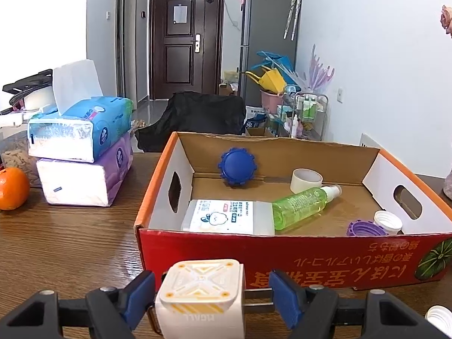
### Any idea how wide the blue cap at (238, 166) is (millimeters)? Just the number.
53

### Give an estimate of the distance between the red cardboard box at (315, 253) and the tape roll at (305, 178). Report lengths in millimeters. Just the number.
222

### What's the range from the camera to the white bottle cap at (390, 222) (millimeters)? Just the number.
309

